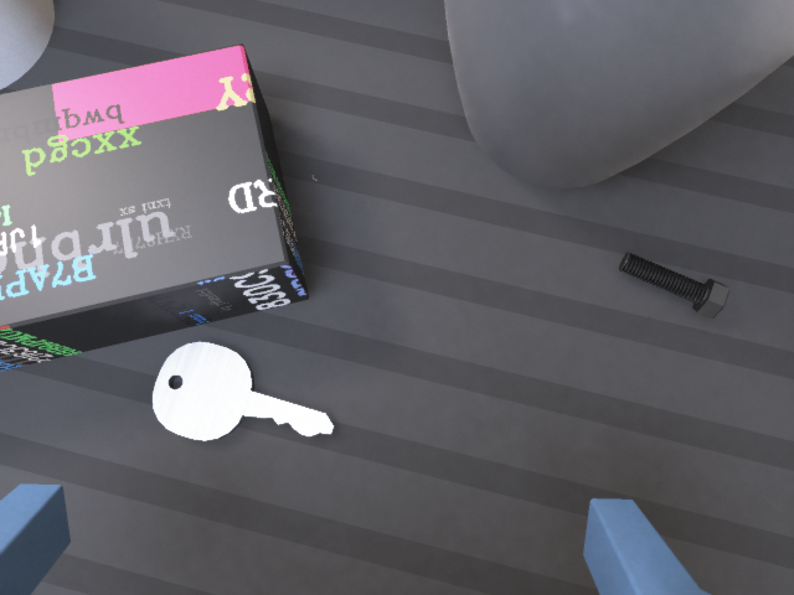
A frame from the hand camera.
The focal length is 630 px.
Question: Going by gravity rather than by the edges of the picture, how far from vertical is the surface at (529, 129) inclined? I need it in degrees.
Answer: 9

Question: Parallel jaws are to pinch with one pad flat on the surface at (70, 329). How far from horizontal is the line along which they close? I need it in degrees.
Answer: 0

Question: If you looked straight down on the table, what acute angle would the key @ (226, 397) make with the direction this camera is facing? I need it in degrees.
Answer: 73

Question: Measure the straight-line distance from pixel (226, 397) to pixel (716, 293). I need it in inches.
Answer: 5.3

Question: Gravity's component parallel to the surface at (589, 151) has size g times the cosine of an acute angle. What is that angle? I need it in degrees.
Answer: 9

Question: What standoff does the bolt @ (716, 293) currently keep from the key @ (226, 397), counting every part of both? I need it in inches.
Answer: 3.5

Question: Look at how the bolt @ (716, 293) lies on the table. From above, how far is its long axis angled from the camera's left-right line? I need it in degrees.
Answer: 25

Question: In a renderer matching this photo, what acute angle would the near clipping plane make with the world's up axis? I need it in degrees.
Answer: 76

